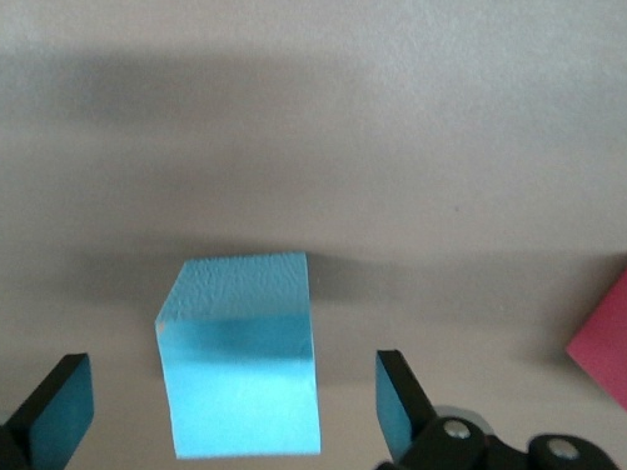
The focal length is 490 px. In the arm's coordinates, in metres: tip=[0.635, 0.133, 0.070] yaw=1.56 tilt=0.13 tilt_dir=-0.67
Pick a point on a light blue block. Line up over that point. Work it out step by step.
Light blue block: at (239, 368)
Spot straight below the gripper: (238, 343)
Gap right in the image ~ 0.000 m
Gap up in the image ~ -0.010 m
Image right, in the arm's axes = (cos(yaw), sin(yaw)) = (cos(1.56), sin(1.56)) = (0.011, 1.000)
Image up, in the arm's axes = (-sin(yaw), cos(yaw)) = (-1.000, 0.011)
Move = gap right * image right + gap up * image up = 0.000 * (0.011, 1.000) + (-0.010) * (-1.000, 0.011) = (0.010, 0.000) m
New position = tip + move = (0.635, 0.133) + (0.010, 0.000) = (0.645, 0.133) m
Distance to move = sqrt(0.010**2 + 0.000**2) = 0.010 m
Already lined up (within 0.02 m)? 0.010 < 0.02, so yes
